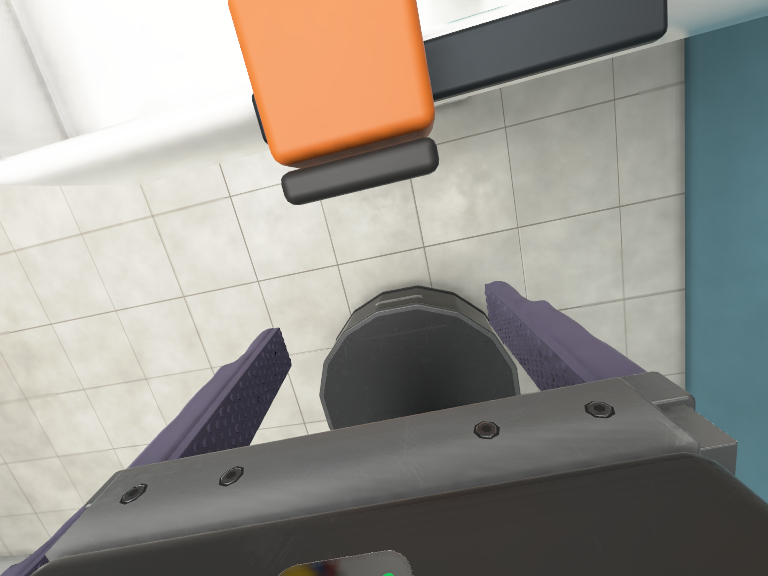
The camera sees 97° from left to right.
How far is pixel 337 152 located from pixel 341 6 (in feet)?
0.21

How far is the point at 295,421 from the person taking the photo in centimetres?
136.8

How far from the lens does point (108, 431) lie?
58.32 inches

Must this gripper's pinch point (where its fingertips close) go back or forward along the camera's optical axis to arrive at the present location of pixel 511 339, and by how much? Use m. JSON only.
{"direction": "back", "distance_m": 0.037}

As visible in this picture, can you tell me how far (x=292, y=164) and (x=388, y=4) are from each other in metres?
0.09

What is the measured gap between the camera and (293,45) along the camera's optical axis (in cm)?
16.4

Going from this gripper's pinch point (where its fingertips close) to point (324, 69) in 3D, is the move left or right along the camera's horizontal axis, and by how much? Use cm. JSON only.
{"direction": "left", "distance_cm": 2.9}

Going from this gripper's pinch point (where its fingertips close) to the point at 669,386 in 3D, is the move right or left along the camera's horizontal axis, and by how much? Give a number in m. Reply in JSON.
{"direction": "right", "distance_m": 0.064}

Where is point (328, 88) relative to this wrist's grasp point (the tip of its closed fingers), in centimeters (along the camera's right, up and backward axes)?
(-2.8, 11.9, 1.7)

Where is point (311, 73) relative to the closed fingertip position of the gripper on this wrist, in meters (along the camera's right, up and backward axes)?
(-0.036, 0.125, 0.018)

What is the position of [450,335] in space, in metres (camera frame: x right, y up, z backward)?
(0.182, -0.130, -0.935)

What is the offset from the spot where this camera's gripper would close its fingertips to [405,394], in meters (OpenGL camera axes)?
(0.063, -0.291, -0.814)

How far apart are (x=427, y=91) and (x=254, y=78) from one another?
0.284ft

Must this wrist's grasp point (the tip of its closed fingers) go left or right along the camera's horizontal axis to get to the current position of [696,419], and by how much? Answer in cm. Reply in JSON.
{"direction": "right", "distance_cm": 6.3}

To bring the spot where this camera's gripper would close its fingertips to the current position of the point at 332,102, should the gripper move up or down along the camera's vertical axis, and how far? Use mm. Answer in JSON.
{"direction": "up", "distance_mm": 113}

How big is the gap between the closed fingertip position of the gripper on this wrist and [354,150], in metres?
0.10

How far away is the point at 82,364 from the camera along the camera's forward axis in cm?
139.7

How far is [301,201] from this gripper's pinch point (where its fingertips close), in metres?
0.08

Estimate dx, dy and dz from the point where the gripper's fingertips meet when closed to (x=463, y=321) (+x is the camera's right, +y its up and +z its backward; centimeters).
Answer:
(21.4, -7.0, -73.6)

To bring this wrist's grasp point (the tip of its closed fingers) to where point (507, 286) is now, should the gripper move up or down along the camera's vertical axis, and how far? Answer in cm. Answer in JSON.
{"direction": "up", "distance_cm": 2.1}
